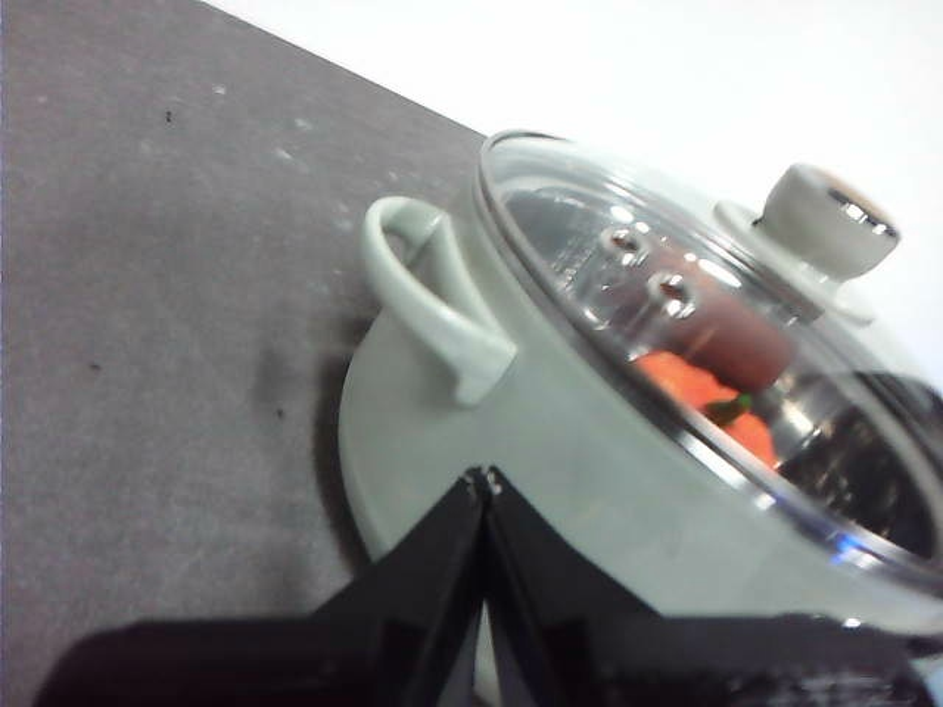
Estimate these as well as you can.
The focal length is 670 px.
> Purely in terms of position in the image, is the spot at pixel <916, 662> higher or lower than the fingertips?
Lower
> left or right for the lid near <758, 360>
right
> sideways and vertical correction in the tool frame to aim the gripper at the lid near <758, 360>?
133 mm right and 46 mm down
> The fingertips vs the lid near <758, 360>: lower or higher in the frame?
Lower
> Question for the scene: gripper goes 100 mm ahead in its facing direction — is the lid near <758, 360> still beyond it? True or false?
True
